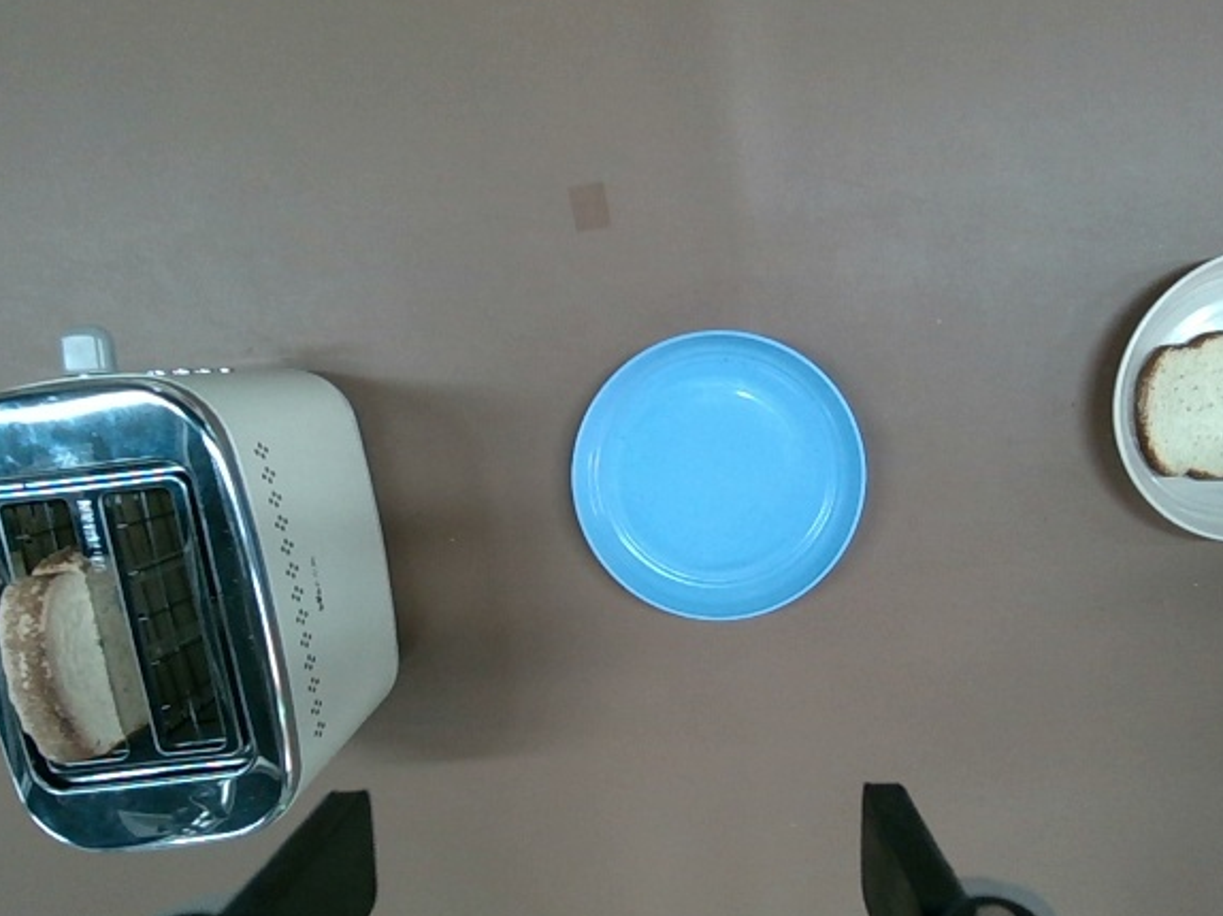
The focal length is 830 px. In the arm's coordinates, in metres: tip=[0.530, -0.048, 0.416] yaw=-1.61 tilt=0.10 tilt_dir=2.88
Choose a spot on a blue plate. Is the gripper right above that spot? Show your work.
Blue plate: pixel (719, 473)
Going straight down, the gripper lands at: (673, 472)
Gap right in the image: about 0.031 m
Gap up in the image: about -0.002 m
Image right, in the arm's axes = (cos(yaw), sin(yaw)) = (cos(-1.61), sin(-1.61)) = (-0.039, -0.999)
Image up, in the arm's axes = (-sin(yaw), cos(yaw)) = (0.999, -0.039)
Move = gap right * image right + gap up * image up = 0.031 * (-0.039, -0.999) + (-0.002) * (0.999, -0.039) = (-0.003, -0.031) m
New position = tip + move = (0.530, -0.048) + (-0.003, -0.031) = (0.527, -0.079) m
Length of the move = sqrt((-0.003)^2 + (-0.031)^2) = 0.031 m
Lined up (within 0.02 m)? 0.031 >= 0.02, so no
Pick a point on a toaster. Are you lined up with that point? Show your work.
Toaster: pixel (212, 493)
Going straight down, the gripper lands at: (673, 472)
Gap right in the image: about -0.223 m
Gap up in the image: about 0.021 m (as if seen from straight overhead; perspective puts the point's pixel below the landing spot)
Image right, in the arm's axes = (cos(yaw), sin(yaw)) = (cos(-1.61), sin(-1.61)) = (-0.039, -0.999)
Image up, in the arm's axes = (-sin(yaw), cos(yaw)) = (0.999, -0.039)
Move = gap right * image right + gap up * image up = -0.223 * (-0.039, -0.999) + 0.021 * (0.999, -0.039) = (0.030, 0.222) m
New position = tip + move = (0.530, -0.048) + (0.030, 0.222) = (0.560, 0.174) m
Length of the move = sqrt(0.030^2 + 0.222^2) = 0.224 m
Lined up (within 0.02 m)? 0.224 >= 0.02, so no
